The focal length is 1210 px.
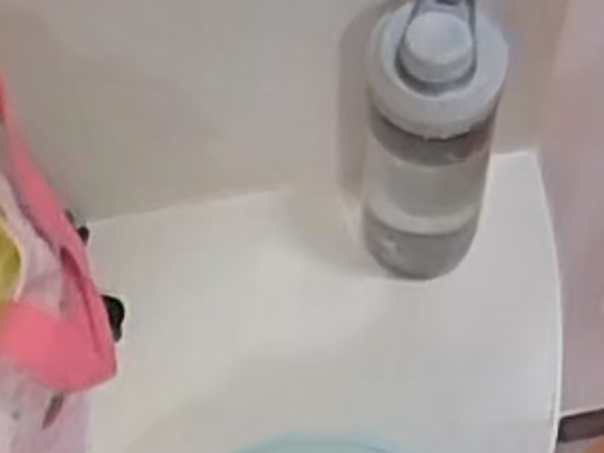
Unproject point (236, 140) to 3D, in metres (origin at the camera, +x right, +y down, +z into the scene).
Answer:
(-0.039, -0.052, 0.739)

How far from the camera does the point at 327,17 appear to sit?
0.69m

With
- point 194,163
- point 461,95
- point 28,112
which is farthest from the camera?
point 194,163

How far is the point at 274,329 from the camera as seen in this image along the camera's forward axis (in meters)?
0.73

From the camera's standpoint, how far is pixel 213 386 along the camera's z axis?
0.72m

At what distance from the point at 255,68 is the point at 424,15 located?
0.454 ft

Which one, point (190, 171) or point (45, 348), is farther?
point (190, 171)

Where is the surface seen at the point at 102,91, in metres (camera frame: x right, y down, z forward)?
(-0.110, -0.075, 0.682)

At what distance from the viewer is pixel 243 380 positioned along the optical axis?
72.7 centimetres

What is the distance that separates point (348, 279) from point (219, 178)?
103 millimetres

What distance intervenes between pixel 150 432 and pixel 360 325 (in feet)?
0.45

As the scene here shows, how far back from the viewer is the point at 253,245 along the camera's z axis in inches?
29.19

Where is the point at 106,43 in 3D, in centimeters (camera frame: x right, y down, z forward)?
(-10.4, -9.8, 65.3)

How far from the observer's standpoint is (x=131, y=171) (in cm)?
73.6

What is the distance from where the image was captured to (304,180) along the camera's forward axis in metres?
0.77

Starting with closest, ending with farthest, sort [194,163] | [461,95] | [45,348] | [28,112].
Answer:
[45,348] < [461,95] < [28,112] < [194,163]

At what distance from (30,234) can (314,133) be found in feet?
0.76

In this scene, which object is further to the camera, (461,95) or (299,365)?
(299,365)

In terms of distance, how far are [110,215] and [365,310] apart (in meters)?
0.17

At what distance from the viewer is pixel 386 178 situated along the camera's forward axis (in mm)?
721

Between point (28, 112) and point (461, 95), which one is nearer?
point (461, 95)

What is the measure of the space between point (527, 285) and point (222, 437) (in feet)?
0.66

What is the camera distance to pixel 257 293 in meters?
0.73
